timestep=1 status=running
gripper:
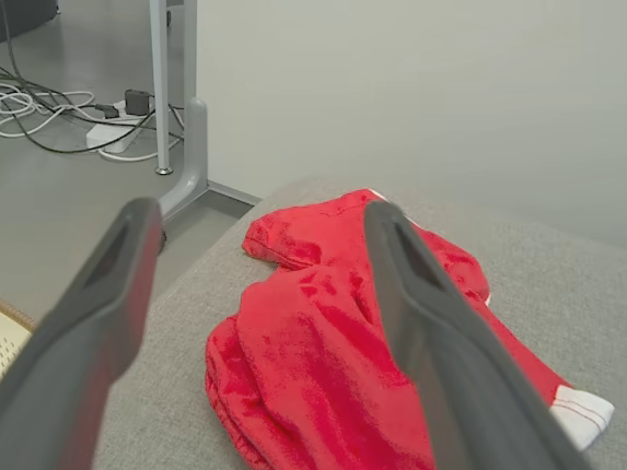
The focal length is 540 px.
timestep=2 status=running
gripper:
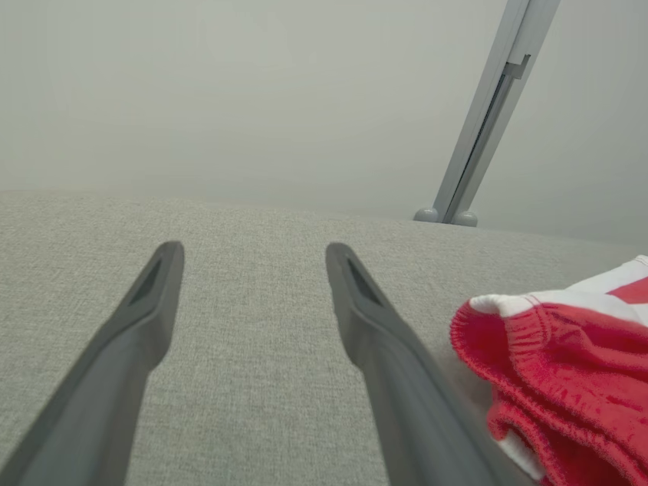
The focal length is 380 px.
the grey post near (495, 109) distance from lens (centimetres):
62.7
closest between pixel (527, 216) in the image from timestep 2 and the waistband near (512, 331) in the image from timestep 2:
waistband near (512, 331) in the image from timestep 2
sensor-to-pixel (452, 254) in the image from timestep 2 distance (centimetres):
34.4
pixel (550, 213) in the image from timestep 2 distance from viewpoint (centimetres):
73.2
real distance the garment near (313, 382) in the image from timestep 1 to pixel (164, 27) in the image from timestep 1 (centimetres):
81.9
